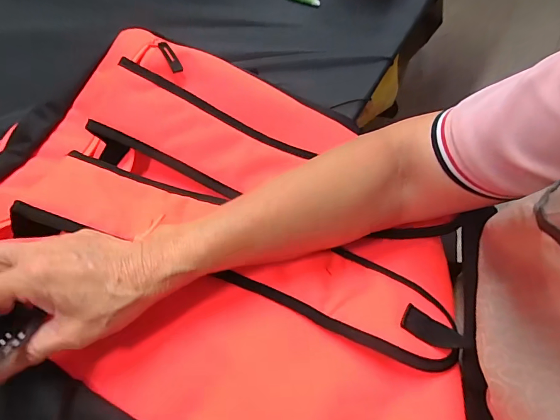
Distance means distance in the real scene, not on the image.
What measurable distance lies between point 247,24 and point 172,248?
0.41 meters

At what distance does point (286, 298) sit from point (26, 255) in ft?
0.67

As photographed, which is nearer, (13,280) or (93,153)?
(13,280)

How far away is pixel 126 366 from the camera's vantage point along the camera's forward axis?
28.2 cm

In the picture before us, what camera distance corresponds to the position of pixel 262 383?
302mm

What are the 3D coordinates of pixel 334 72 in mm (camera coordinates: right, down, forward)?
(71, -186, 505)

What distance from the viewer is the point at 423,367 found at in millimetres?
303

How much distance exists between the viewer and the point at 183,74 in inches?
15.72

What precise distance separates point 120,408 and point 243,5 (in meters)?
0.55

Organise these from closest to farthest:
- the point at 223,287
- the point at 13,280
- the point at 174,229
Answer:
the point at 13,280, the point at 174,229, the point at 223,287

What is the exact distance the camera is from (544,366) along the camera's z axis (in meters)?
0.22

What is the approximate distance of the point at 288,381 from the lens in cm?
30.6

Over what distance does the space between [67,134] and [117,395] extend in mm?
268

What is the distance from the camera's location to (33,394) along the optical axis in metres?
0.25

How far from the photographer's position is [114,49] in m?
0.40

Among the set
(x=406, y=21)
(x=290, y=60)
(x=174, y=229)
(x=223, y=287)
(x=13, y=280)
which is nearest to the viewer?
(x=13, y=280)

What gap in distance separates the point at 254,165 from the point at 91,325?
20.7 centimetres

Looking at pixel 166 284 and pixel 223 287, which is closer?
pixel 166 284

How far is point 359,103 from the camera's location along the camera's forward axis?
0.47 meters

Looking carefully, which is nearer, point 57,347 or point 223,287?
point 57,347

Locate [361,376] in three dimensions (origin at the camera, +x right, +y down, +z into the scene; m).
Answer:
(0.063, 0.132, 0.309)

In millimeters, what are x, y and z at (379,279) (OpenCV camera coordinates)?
(88, 62, 347)

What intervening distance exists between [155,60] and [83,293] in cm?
27.1
